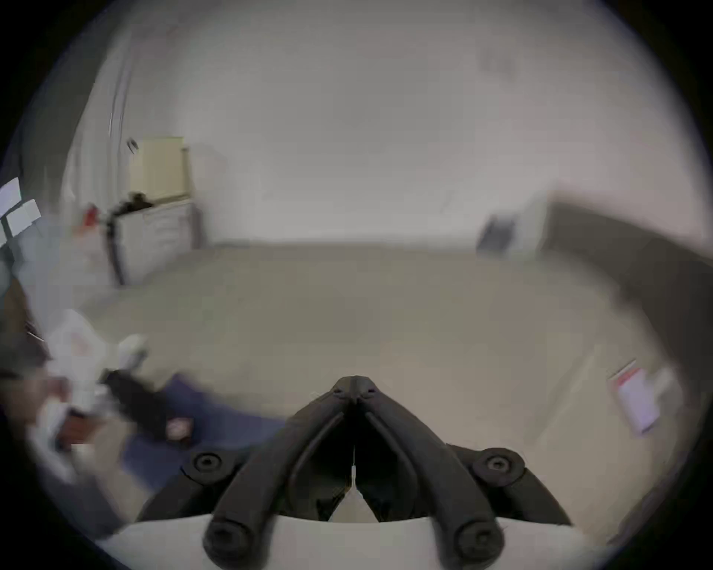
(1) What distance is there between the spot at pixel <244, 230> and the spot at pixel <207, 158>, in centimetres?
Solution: 61.3 centimetres.
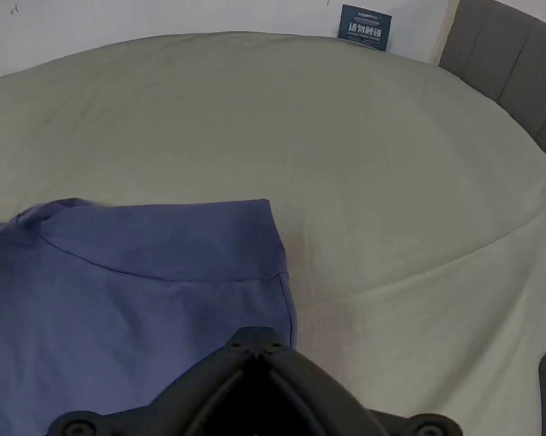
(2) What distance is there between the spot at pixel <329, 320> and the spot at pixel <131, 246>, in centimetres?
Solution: 14.3 centimetres.
